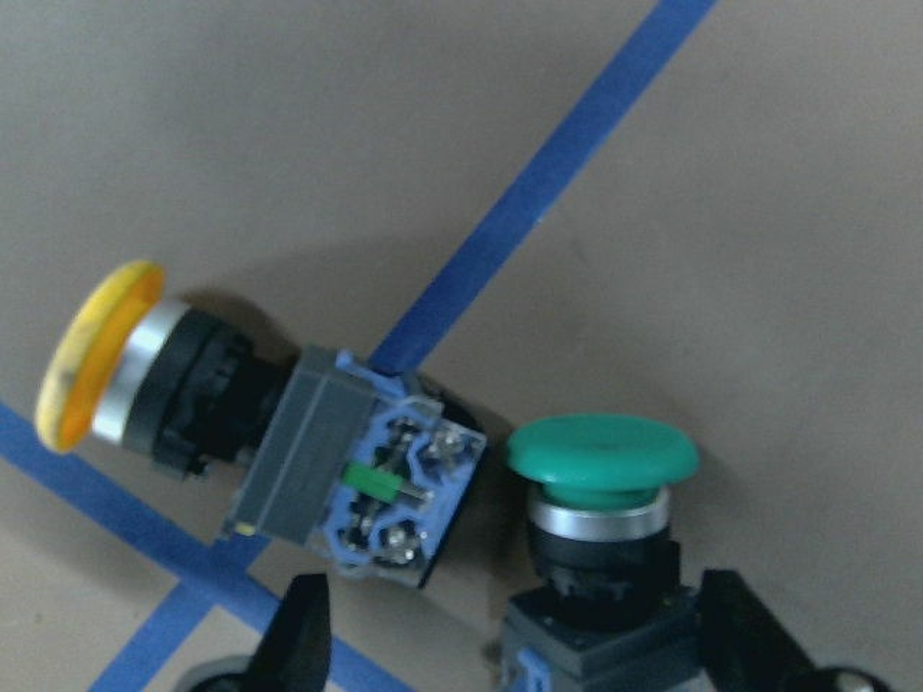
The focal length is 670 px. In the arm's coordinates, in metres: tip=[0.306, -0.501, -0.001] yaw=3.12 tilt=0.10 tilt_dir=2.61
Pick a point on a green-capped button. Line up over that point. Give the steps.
Green-capped button: at (602, 496)
Where the gripper would land: (516, 588)
Gap right in the image ≈ 0.011 m
Gap up in the image ≈ 0.034 m
Image right, in the arm's axes = (cos(yaw), sin(yaw)) = (cos(3.12), sin(3.12)) = (-1.000, 0.022)
Image up, in the arm's axes = (-sin(yaw), cos(yaw)) = (-0.022, -1.000)
Move = gap right × image right + gap up × image up = 0.011 × (-1.000, 0.022) + 0.034 × (-0.022, -1.000) = (-0.012, -0.034) m
New position = tip + move = (0.306, -0.501) + (-0.012, -0.034) = (0.294, -0.535) m
Distance to move = √((-0.012)² + (-0.034)²) = 0.036 m
Lined up before the move (within 0.02 m)? 0.036 ≥ 0.02, so no
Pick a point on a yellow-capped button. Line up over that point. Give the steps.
Yellow-capped button: at (218, 411)
Where the gripper would land: (516, 588)
Gap right in the image ≈ -0.059 m
Gap up in the image ≈ 0.053 m
Image right, in the arm's axes = (cos(yaw), sin(yaw)) = (cos(3.12), sin(3.12)) = (-1.000, 0.022)
Image up, in the arm's axes = (-sin(yaw), cos(yaw)) = (-0.022, -1.000)
Move = gap right × image right + gap up × image up = -0.059 × (-1.000, 0.022) + 0.053 × (-0.022, -1.000) = (0.058, -0.054) m
New position = tip + move = (0.306, -0.501) + (0.058, -0.054) = (0.364, -0.555) m
Distance to move = √(0.058² + (-0.054)²) = 0.079 m
Lined up before the move (within 0.02 m)? 0.079 ≥ 0.02, so no
